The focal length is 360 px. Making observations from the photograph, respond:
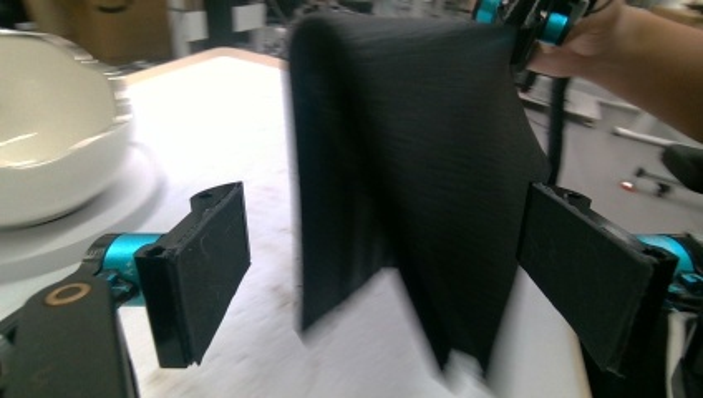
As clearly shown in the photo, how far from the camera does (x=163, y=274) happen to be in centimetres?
6.5

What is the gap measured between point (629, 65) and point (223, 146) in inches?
14.68

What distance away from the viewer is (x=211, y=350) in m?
0.19

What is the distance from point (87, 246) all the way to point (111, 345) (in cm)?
22.1

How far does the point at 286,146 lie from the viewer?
381 mm

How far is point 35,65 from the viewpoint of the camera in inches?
9.72

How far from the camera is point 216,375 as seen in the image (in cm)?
18.0

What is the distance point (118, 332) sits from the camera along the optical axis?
0.173 ft

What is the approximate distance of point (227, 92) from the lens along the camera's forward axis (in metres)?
0.48

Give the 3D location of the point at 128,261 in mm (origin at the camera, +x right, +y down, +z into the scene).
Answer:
(-46, 13, 74)

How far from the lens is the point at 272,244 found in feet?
0.86

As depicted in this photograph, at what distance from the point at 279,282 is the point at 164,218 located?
0.11 m

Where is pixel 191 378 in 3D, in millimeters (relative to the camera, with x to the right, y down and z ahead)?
(-79, 89, 177)

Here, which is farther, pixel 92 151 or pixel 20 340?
pixel 92 151

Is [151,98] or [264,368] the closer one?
[264,368]

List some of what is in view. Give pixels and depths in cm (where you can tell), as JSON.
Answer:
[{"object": "pouch", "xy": [415, 166]}, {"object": "bowl", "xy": [50, 141], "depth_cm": 25.8}]

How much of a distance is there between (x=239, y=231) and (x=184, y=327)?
1.22 inches

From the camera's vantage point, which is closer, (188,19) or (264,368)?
(264,368)
